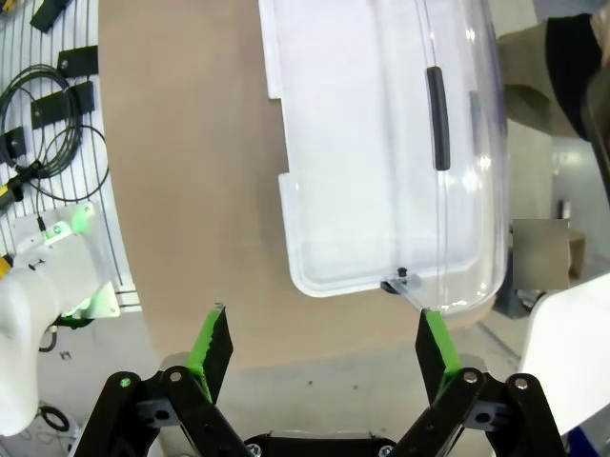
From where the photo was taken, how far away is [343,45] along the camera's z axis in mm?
420

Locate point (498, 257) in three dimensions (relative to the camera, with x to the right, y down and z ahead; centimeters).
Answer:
(22.3, 2.5, 35.7)

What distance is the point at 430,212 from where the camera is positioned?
1.623 ft

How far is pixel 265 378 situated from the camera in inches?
58.88

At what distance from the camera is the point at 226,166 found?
45.3 centimetres

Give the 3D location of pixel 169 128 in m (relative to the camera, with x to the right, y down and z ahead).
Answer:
(-0.186, -0.148, 0.431)

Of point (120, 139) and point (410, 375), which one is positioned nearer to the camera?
point (120, 139)

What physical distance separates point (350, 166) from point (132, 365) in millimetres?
1522

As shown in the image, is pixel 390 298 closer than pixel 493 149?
No

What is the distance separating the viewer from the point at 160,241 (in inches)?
18.42

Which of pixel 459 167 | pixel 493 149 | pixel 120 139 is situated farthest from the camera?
pixel 459 167

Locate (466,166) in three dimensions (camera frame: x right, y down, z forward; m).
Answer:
(0.247, -0.108, 0.482)

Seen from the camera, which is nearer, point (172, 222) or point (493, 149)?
point (493, 149)

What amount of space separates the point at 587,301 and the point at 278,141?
0.802 m

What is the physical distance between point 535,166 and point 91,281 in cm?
185.8

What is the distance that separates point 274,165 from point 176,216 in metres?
0.156

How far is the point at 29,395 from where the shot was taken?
30.8cm

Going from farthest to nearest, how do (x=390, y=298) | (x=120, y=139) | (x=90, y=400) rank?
(x=90, y=400)
(x=390, y=298)
(x=120, y=139)

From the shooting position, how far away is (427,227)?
498 millimetres

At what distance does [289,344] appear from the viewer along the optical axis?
1.750ft

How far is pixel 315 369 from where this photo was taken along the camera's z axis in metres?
1.511

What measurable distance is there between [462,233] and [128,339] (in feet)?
4.917

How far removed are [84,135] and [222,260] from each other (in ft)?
1.255
